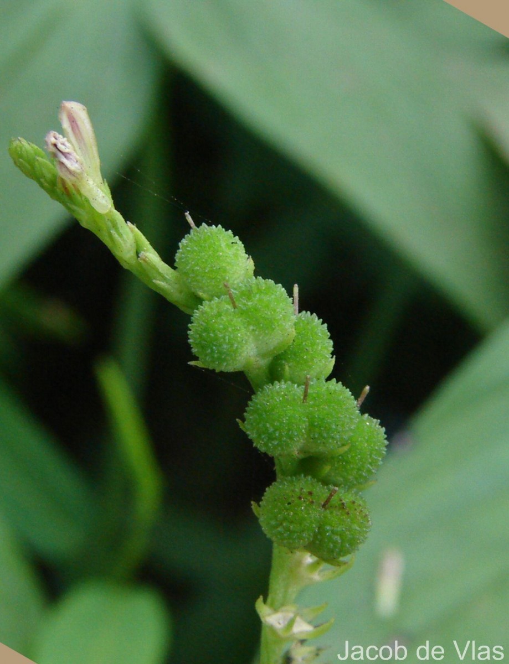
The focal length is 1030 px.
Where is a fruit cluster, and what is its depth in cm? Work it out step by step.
Position in the image: (284, 397)
Opposite edges: (202, 224), (353, 548)
Span in pixels = √((353 - 202)² + (548 - 224)²) = 357 px
Real span ≈ 1.6 cm
Distance = focal length × real span / span in pixels = 1030 × 1.6 / 357 = 4.6 cm
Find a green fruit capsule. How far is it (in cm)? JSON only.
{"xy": [301, 419], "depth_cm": 4.4}
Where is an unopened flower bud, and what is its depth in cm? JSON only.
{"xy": [79, 155], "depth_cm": 4.6}
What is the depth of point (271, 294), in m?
0.044
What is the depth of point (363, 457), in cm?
4.6
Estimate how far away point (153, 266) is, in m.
0.045
